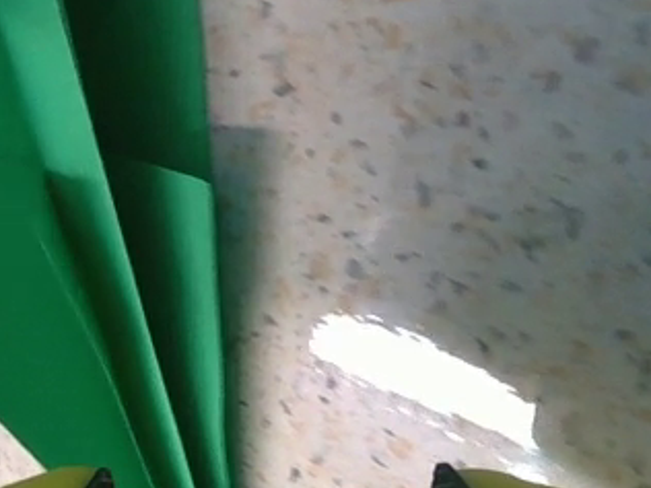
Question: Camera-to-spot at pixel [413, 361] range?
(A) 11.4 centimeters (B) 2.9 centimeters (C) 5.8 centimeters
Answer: (A) 11.4 centimeters

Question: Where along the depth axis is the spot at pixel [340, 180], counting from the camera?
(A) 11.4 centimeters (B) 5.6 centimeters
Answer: (A) 11.4 centimeters

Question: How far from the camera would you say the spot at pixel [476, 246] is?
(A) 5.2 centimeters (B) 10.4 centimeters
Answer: (B) 10.4 centimeters

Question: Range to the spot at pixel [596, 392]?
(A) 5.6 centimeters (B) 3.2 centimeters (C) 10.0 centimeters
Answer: (C) 10.0 centimeters

